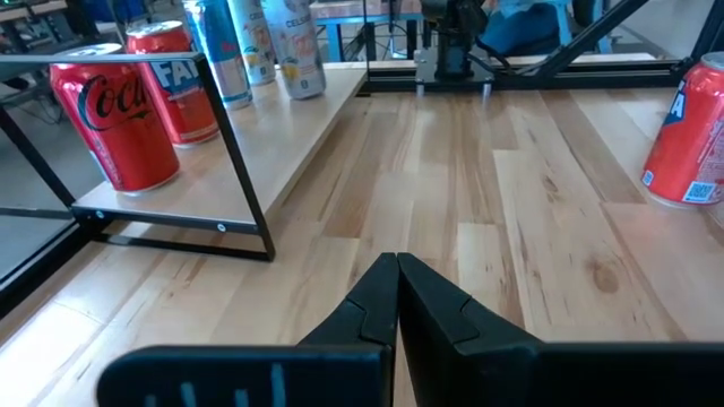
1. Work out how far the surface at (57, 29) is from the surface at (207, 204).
About 400 centimetres.
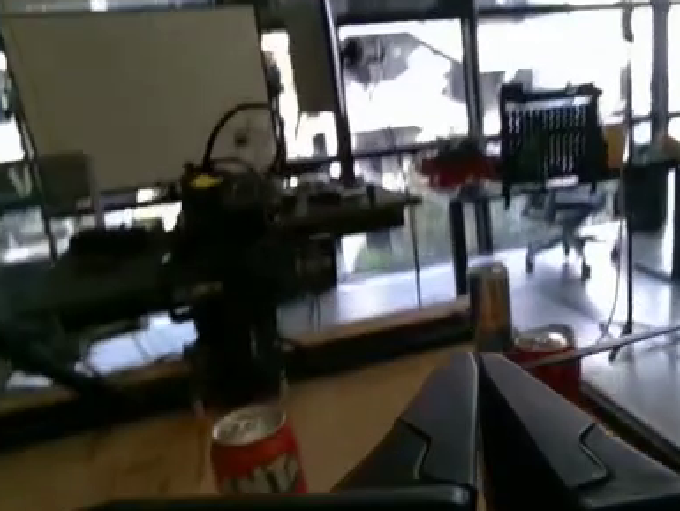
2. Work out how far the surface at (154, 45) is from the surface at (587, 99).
About 178 centimetres.
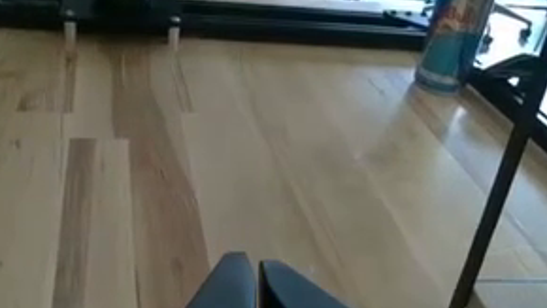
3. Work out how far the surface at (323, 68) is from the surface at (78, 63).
About 25 centimetres.
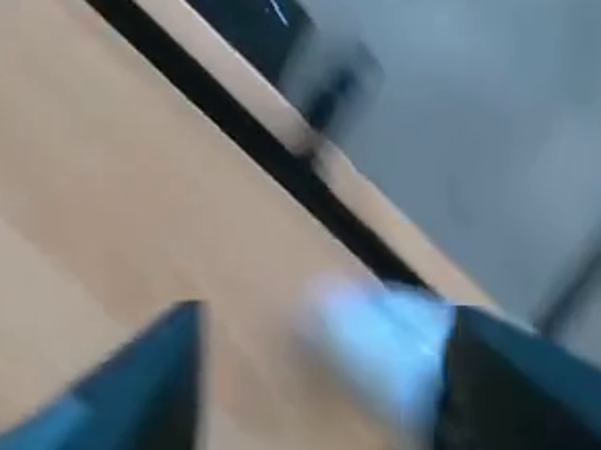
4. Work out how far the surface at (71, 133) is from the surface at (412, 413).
About 21 centimetres.
